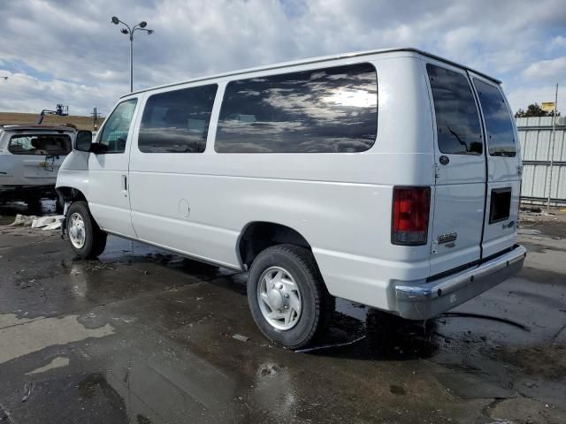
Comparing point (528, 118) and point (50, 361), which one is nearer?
point (50, 361)

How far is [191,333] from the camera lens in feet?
13.3

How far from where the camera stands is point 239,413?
286 cm

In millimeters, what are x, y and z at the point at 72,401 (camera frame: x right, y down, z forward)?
(-1336, 1206, 2955)

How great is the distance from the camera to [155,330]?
4.10 metres

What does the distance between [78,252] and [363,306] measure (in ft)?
13.4

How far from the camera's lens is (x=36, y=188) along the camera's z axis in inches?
414

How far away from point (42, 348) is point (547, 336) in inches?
170

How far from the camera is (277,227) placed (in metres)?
3.87

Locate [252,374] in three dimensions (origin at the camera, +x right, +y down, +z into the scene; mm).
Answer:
(-220, 1170, 3350)

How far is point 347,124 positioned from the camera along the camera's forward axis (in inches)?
128

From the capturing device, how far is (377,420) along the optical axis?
9.23 feet

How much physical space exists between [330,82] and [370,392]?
2.20 m

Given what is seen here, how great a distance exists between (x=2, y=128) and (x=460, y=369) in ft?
35.2

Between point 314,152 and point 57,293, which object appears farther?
point 57,293

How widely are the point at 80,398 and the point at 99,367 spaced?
0.43m

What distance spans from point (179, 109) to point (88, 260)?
3032 millimetres

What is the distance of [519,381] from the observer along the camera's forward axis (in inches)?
131

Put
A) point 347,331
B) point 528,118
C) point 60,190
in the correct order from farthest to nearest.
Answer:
1. point 528,118
2. point 60,190
3. point 347,331

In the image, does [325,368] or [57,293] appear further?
[57,293]

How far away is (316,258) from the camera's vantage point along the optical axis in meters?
3.41

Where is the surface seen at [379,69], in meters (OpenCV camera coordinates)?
(0.65, -0.96, 3.14)

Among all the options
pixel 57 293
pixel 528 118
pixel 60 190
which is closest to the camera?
pixel 57 293
